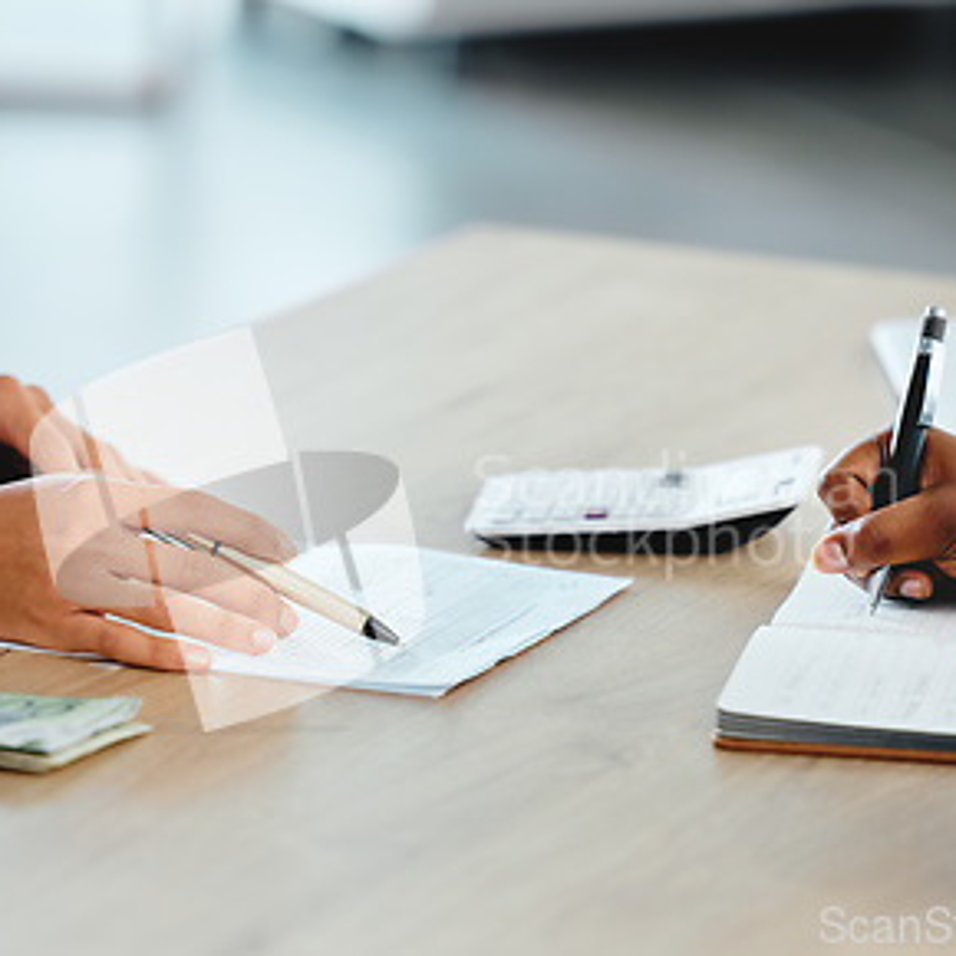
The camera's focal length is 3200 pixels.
Could you estimate how far the black pen at (x=911, y=430) is from the camera?
1) 1.23 m
2) 0.69 m
=> 1
camera to the white paper document at (x=420, y=611) distance pls
1) 2.47 m
2) 1.25 m
3) 4.90 m
4) 0.63 m
=> 2
